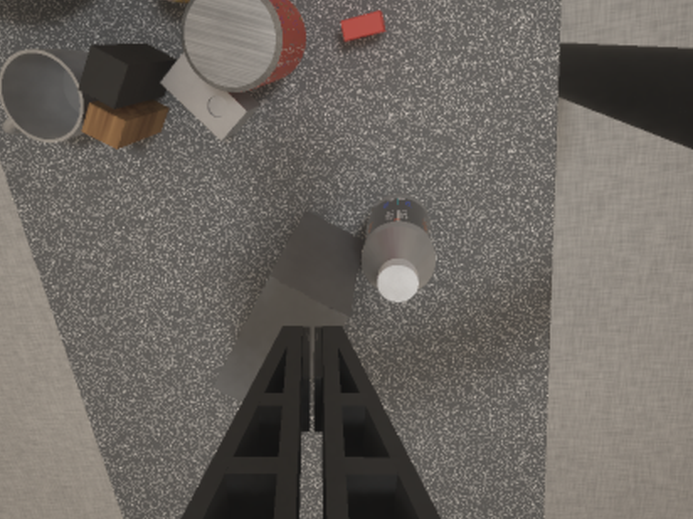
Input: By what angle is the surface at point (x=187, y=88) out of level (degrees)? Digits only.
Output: 0
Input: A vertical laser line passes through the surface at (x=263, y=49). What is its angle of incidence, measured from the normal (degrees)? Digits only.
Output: 0
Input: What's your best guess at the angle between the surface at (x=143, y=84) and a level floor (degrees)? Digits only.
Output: 90
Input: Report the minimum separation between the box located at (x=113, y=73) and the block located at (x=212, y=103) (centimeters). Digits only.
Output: 1
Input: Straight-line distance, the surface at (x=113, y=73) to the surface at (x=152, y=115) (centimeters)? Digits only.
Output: 7
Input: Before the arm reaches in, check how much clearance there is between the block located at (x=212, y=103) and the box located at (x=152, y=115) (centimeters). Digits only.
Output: 3
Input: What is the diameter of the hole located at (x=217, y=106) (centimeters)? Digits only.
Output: 2
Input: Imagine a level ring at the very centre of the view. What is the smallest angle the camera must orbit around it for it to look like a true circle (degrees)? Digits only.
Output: 23
